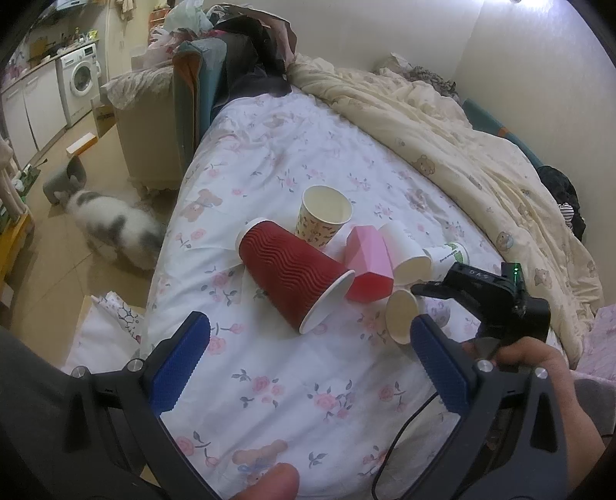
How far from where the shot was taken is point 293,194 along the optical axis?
389mm

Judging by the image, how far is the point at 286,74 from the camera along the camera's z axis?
83.4cm

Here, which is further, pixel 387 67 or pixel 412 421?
pixel 387 67

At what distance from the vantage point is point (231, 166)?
0.38m

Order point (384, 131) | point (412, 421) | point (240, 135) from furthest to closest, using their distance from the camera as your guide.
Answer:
1. point (384, 131)
2. point (240, 135)
3. point (412, 421)

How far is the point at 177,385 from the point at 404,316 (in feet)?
0.84

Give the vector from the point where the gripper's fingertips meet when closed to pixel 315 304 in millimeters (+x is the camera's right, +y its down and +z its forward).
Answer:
(6, 16, 76)

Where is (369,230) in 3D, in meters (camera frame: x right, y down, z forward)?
(0.083, -0.023, 0.322)

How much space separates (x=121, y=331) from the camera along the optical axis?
1.388 ft

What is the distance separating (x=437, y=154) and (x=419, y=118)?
28.6 centimetres

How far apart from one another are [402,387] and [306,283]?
181mm

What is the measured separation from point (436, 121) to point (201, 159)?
2.843 ft

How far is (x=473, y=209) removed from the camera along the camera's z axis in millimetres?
471

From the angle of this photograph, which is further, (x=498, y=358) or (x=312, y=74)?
(x=312, y=74)

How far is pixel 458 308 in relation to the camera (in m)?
0.33

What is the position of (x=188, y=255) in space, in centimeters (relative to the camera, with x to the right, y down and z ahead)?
(-14.3, 1.0, 25.5)

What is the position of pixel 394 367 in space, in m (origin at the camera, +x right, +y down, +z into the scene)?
(0.106, 0.149, 0.254)

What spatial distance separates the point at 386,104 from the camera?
0.64m

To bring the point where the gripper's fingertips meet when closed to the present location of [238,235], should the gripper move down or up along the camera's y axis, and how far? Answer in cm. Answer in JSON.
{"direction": "up", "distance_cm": 4.9}

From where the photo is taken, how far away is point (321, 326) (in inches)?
10.61

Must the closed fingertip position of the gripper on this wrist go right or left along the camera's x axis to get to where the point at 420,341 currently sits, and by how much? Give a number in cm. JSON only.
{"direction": "right", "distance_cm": 5.2}

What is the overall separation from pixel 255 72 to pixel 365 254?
3.074 feet

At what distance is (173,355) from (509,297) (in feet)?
0.83

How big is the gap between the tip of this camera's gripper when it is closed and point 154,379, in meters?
0.09

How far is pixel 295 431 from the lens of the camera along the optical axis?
0.18m

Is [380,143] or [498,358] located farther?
[380,143]

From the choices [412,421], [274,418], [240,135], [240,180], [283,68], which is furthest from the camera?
[283,68]
